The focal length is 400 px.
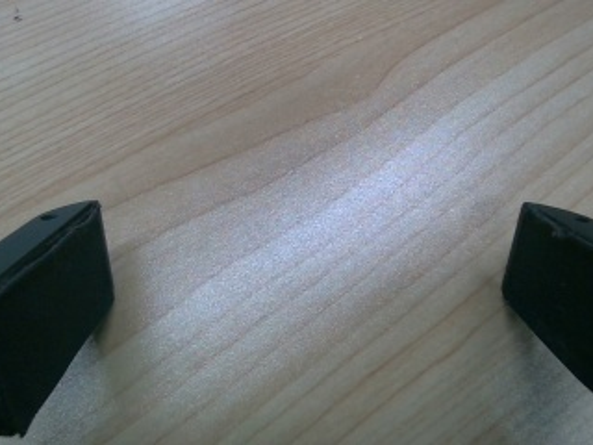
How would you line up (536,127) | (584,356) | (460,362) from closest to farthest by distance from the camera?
1. (584,356)
2. (460,362)
3. (536,127)

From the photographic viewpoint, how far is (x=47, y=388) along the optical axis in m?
0.07

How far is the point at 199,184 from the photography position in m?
0.11

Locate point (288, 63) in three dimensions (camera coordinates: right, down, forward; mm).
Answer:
(-3, -49, 124)

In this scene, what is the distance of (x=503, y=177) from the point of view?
0.11 m

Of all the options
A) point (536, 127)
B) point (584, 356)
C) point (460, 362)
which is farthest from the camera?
point (536, 127)

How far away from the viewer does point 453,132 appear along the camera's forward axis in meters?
0.12

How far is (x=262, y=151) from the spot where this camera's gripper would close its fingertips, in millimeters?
19

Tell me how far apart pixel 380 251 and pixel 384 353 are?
2.5 centimetres

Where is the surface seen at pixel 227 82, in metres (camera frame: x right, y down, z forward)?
(-0.021, -0.042, 0.120)

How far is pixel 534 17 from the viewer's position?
0.14 metres

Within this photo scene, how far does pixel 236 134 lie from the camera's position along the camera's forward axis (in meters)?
0.11

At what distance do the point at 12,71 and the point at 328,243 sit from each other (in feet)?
0.36

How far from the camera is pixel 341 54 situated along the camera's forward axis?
12.6cm

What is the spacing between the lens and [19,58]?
121mm

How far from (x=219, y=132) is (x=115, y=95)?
0.03 metres

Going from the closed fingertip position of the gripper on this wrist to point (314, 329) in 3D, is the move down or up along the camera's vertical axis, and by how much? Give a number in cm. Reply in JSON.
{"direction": "down", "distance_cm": 2.9}

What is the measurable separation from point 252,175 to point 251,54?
43mm

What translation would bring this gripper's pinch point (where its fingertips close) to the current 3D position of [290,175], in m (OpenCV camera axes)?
(-0.003, -0.008, 0.001)

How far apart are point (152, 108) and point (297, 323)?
7.4 centimetres

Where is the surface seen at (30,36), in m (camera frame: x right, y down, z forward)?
(-0.085, -0.059, 0.124)

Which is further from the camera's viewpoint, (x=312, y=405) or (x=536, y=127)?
(x=536, y=127)

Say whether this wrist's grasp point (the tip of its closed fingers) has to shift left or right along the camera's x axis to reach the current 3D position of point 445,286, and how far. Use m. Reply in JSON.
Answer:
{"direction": "right", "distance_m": 0.036}

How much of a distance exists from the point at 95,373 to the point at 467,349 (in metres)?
0.09

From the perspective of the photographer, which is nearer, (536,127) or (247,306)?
(247,306)

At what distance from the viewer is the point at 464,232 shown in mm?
105

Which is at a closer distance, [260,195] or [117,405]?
[117,405]
